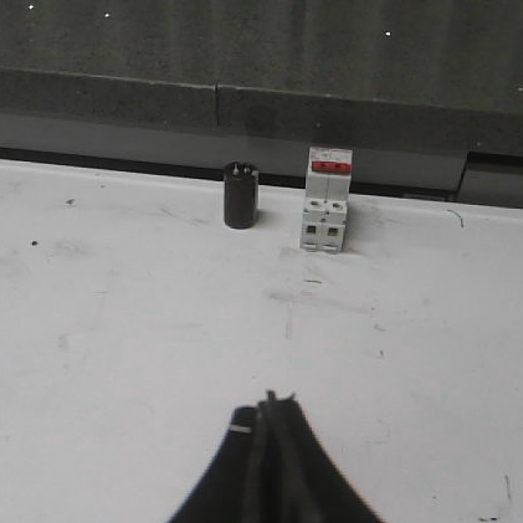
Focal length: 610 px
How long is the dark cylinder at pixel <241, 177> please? 5.6 centimeters
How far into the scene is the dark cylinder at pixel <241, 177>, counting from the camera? 50.7 centimeters
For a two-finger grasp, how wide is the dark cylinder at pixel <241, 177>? 2.7 centimeters
